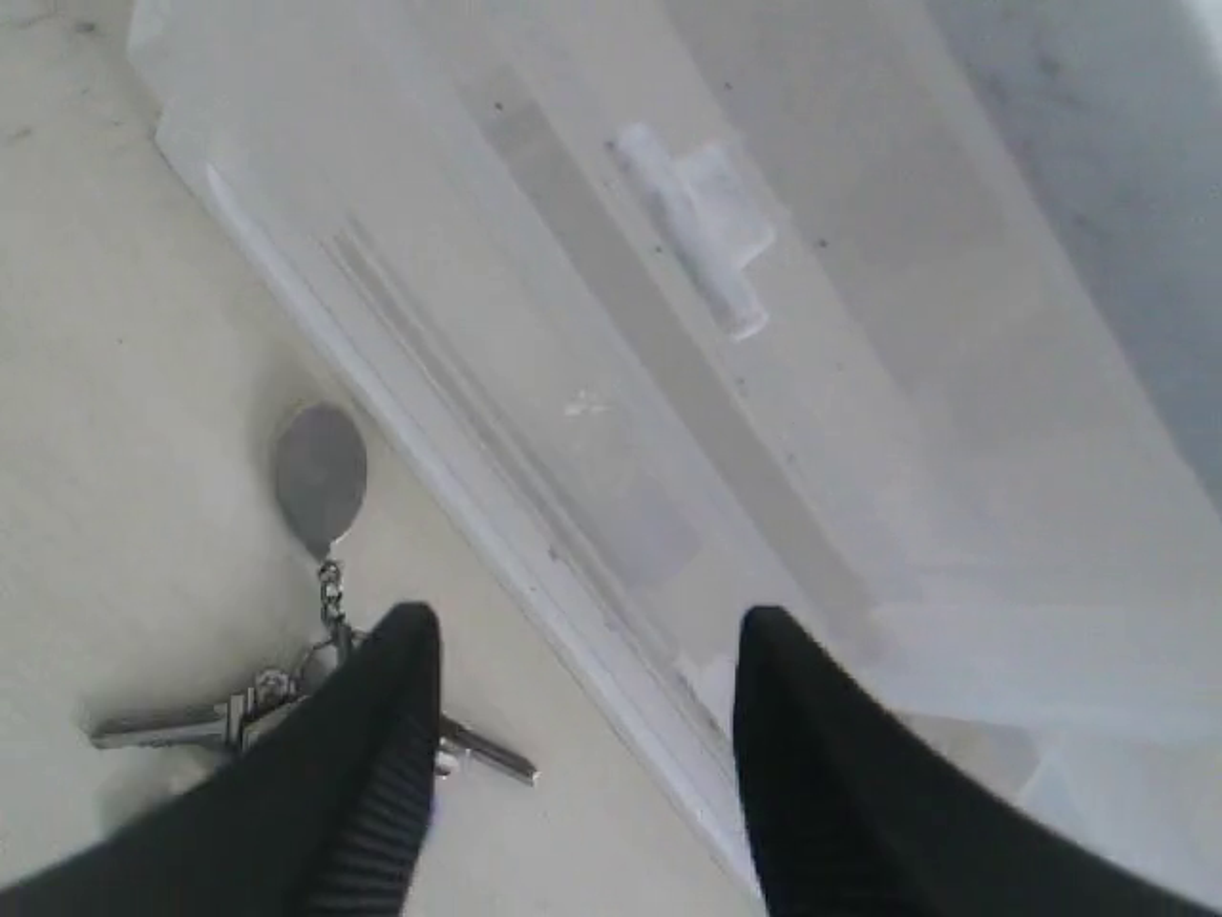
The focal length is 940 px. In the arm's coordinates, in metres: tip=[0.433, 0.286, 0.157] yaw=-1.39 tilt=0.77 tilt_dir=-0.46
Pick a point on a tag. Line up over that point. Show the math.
Tag: pixel (319, 478)
Going straight down, the gripper lands at: (294, 654)
Offset right in the image ≈ 0.003 m
Offset up in the image ≈ 0.047 m
Image right, in the arm's axes = (cos(yaw), sin(yaw)) = (cos(-1.39), sin(-1.39)) = (0.180, -0.984)
Image up, in the arm's axes = (-sin(yaw), cos(yaw)) = (0.984, 0.180)
Move = offset right × image right + offset up × image up = 0.003 × (0.180, -0.984) + 0.047 × (0.984, 0.180) = (0.047, 0.006) m
Target = tip + move = (0.433, 0.286) + (0.047, 0.006) = (0.480, 0.292) m
Distance to move = √(0.047² + 0.006²) = 0.047 m
Lined up already (within 0.02 m)? 0.047 ≥ 0.02, so no
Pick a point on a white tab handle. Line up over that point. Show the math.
White tab handle: pixel (697, 220)
Going straight down, the gripper lands at: (294, 654)
Offset right in the image ≈ 0.000 m
Offset up in the image ≈ 0.054 m
Image right, in the arm's axes = (cos(yaw), sin(yaw)) = (cos(-1.39), sin(-1.39)) = (0.180, -0.984)
Image up, in the arm's axes = (-sin(yaw), cos(yaw)) = (0.984, 0.180)
Move = offset right × image right + offset up × image up = 0.000 × (0.180, -0.984) + 0.054 × (0.984, 0.180) = (0.053, 0.010) m
Target = tip + move = (0.433, 0.286) + (0.053, 0.010) = (0.486, 0.296) m
Distance to move = √(0.053² + 0.010²) = 0.054 m
Lined up already (within 0.02 m)? 0.054 ≥ 0.02, so no
